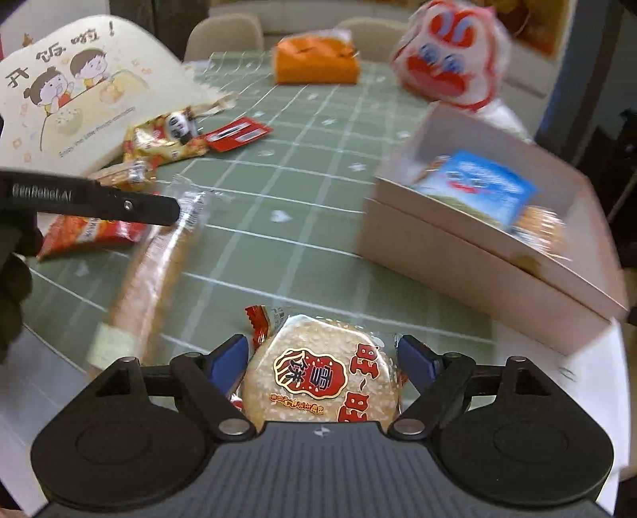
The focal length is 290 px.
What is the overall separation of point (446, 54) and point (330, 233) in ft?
1.369

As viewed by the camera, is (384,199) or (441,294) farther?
(441,294)

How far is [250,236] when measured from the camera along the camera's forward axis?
0.728 feet

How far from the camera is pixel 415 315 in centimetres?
18.5

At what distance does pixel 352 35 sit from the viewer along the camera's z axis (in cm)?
81.5

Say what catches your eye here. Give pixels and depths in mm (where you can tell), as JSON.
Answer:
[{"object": "round rice cracker packet", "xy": [320, 378], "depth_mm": 109}, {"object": "open cardboard box", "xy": [469, 255], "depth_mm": 162}, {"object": "blue packet", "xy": [473, 187], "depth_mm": 228}, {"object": "cream printed tote bag", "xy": [83, 91]}]

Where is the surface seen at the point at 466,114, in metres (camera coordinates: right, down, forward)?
(0.154, -0.164, 0.258)

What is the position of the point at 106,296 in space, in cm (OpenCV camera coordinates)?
(-16.1, 2.1, 18.0)

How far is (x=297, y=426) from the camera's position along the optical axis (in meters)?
0.057

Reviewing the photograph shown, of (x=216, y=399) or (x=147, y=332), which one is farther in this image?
(x=147, y=332)

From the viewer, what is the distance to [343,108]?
0.390 meters

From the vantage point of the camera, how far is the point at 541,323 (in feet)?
0.533

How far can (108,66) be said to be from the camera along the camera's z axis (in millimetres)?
240

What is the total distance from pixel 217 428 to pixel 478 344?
17.5 cm

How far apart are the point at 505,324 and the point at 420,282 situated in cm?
7.3

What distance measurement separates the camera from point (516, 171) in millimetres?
265

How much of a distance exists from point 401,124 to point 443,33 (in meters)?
0.220
